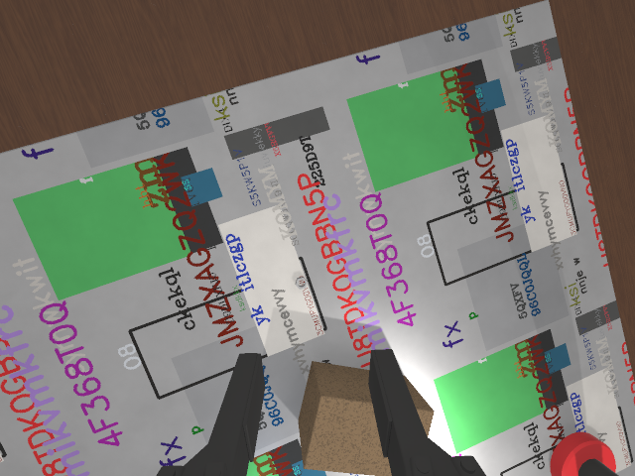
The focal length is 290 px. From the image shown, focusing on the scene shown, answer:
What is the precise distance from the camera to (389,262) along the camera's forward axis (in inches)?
14.45

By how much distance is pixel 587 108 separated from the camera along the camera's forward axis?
3.663 ft

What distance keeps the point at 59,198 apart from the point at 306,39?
91.4cm

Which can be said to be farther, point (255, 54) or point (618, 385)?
point (255, 54)

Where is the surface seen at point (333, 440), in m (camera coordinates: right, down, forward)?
(0.017, 0.206, 0.294)

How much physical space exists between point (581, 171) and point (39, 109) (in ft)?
4.255

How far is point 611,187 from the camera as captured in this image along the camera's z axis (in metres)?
1.156

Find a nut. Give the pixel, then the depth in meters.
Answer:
(300, 279), 0.345 meters

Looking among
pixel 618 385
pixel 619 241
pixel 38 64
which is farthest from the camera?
pixel 619 241

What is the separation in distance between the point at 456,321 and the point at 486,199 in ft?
0.544

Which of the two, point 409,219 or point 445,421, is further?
point 445,421

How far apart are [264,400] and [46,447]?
24.2cm

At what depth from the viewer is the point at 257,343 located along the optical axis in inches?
13.76

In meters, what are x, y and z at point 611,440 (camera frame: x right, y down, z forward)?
(0.443, 0.306, 0.437)

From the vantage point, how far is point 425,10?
99.9 cm

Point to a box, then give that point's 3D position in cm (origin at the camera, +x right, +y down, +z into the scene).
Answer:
(345, 421), at (2.9, 18.7, 29.5)

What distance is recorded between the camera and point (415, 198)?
0.366 m

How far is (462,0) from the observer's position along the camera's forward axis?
1016mm

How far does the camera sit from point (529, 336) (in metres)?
0.404
